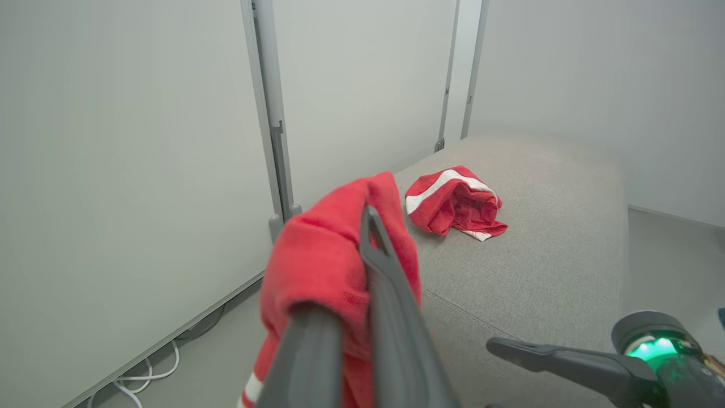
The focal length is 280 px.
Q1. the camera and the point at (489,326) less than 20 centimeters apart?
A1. nope

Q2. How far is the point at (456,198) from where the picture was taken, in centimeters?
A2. 49.5 centimeters

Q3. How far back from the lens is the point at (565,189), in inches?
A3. 25.7 inches

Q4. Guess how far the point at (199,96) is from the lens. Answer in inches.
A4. 21.8 inches

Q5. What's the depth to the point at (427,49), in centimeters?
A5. 119.8 centimeters

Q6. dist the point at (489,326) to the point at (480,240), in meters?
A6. 0.148 meters

